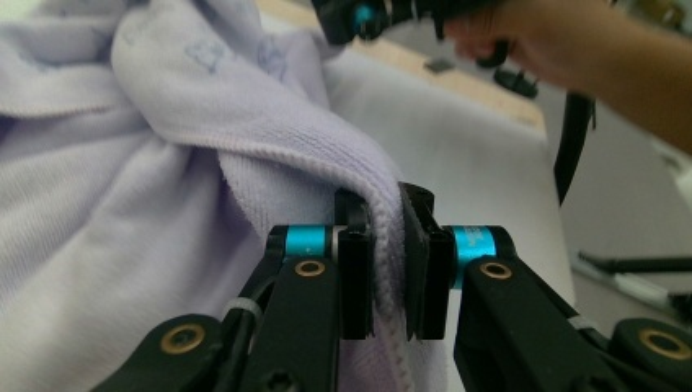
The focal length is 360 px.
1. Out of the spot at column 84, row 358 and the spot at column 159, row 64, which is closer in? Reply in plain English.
Should be the spot at column 84, row 358.
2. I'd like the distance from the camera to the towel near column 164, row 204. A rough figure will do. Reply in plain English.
Roughly 16 centimeters.
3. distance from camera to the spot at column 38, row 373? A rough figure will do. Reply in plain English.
It's about 10 centimeters away.
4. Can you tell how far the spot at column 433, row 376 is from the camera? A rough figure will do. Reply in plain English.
Approximately 10 centimeters.
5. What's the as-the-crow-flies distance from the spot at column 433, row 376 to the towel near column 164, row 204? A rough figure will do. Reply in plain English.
Approximately 13 centimeters.
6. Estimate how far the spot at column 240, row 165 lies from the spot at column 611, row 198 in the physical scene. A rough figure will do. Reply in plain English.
They're about 158 centimeters apart.
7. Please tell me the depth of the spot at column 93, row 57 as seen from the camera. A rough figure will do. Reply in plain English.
That's 20 centimeters.
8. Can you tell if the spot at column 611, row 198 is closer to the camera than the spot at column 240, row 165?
no
